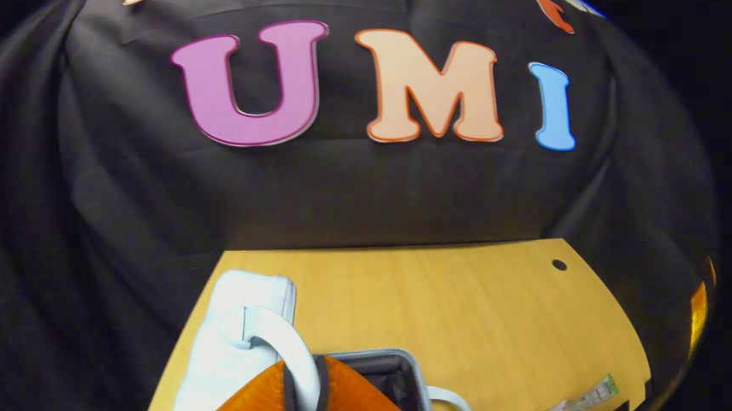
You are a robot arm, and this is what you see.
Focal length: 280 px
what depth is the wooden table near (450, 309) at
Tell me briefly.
Looks like 51.2 centimeters.
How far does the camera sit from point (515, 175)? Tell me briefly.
64.2 centimeters, roughly.
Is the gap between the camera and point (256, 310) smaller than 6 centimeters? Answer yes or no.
No
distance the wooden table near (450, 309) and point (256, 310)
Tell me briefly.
I get 48.3 centimeters.
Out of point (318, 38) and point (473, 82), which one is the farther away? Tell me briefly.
Point (473, 82).
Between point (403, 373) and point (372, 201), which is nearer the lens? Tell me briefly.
The closer one is point (403, 373).
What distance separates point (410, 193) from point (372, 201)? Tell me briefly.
My estimate is 9.0 centimeters.
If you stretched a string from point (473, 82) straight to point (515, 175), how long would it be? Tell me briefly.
Around 28.6 centimeters, point to point.
